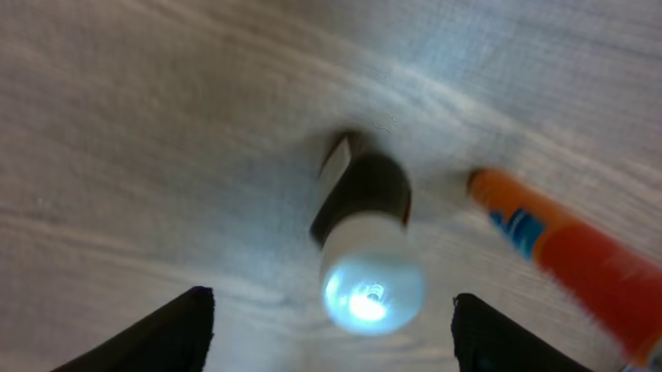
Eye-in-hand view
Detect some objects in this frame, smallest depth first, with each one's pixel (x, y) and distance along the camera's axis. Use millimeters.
- dark bottle with white cap: [371, 282]; 88 mm
- orange tube: [620, 287]; 97 mm

